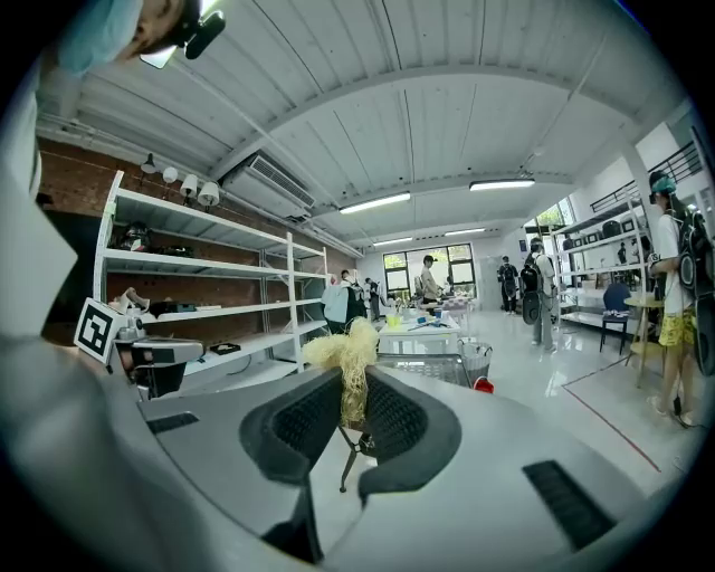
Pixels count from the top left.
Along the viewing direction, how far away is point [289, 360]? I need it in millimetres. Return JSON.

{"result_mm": 2254}

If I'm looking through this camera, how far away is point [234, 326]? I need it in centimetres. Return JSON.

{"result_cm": 193.9}

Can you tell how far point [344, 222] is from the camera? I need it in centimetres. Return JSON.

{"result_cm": 427.3}

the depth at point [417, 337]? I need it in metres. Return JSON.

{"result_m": 1.152}

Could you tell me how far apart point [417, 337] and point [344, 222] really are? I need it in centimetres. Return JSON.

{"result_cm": 376.1}

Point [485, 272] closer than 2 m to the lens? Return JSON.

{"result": false}

